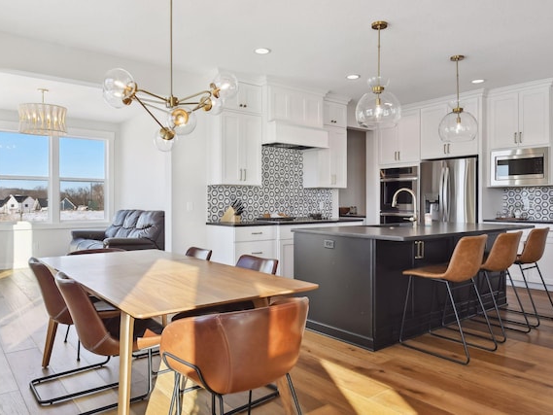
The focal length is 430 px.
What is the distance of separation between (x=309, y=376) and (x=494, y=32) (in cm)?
331

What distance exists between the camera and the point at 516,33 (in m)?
3.76

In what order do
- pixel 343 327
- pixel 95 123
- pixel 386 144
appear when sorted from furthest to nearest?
pixel 95 123 > pixel 386 144 > pixel 343 327

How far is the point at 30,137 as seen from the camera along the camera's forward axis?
751 centimetres

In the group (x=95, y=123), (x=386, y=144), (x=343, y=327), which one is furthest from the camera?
(x=95, y=123)

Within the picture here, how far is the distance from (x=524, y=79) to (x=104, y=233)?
21.4ft

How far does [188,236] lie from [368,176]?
339cm

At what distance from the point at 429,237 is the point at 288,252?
2277 millimetres

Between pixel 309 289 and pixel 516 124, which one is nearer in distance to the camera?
pixel 309 289

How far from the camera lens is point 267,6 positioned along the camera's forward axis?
330 cm

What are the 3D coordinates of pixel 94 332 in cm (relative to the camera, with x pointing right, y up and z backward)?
(-82, -57, -197)

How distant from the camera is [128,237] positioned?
5989mm

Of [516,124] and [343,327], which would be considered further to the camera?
[516,124]

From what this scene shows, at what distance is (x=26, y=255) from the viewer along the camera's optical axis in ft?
23.8

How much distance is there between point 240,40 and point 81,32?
1398 millimetres

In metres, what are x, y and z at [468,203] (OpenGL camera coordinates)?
(2.59, 0.05, -5.68)

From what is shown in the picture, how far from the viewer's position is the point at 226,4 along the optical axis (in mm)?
3284

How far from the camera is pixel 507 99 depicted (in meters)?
5.48

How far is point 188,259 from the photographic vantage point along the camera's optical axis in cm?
291

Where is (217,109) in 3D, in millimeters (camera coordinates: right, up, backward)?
(-406, 674, -2957)

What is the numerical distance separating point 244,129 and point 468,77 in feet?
9.12

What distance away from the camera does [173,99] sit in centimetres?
283

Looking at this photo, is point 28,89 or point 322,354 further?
point 28,89
